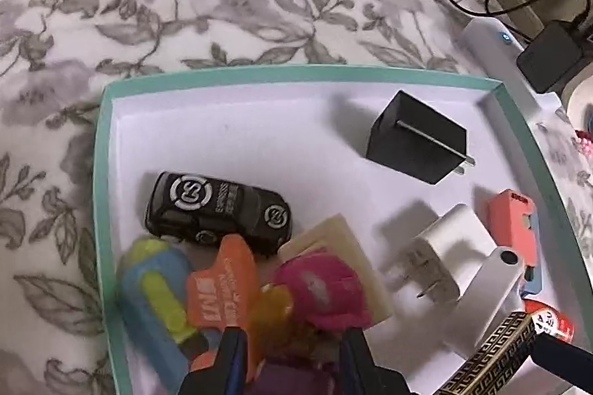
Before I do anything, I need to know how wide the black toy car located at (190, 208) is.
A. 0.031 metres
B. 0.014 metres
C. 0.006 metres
A. 0.031 metres
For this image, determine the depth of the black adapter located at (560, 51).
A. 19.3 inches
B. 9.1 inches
B. 9.1 inches
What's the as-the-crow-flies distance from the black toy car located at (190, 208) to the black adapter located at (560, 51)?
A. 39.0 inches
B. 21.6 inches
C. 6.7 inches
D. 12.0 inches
D. 12.0 inches
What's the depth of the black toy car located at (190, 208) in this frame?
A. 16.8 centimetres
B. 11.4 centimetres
A. 16.8 centimetres
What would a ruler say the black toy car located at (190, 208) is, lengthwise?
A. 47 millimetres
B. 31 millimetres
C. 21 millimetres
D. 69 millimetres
D. 69 millimetres
